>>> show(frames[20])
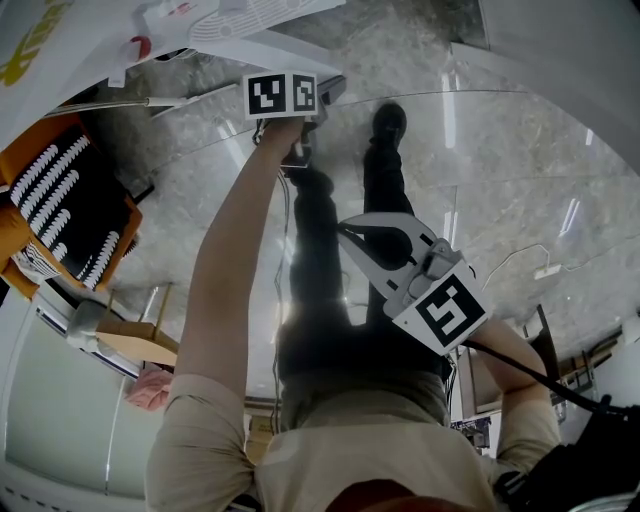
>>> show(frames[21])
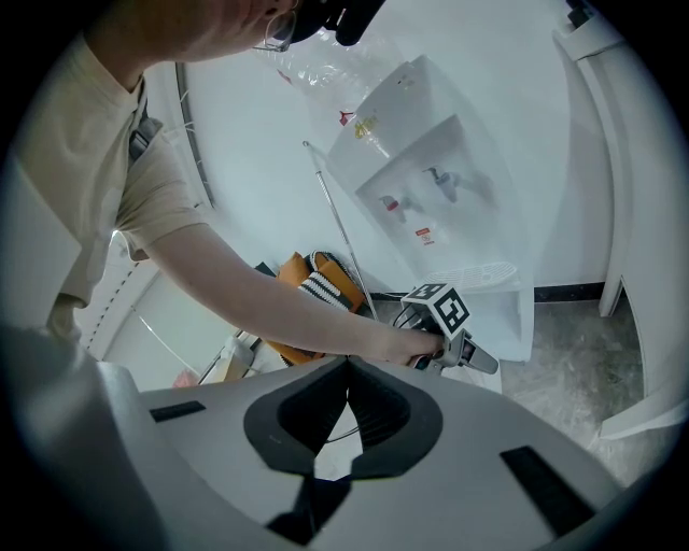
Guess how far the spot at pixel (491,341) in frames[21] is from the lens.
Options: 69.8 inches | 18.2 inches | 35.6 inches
18.2 inches
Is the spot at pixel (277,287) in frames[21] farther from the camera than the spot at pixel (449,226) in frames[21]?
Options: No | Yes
No
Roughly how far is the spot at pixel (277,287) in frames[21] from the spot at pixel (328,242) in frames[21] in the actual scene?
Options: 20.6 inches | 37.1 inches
37.1 inches
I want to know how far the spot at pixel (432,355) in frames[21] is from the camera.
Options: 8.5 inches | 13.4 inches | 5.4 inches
8.5 inches
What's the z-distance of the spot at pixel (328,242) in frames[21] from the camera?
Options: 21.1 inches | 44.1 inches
44.1 inches
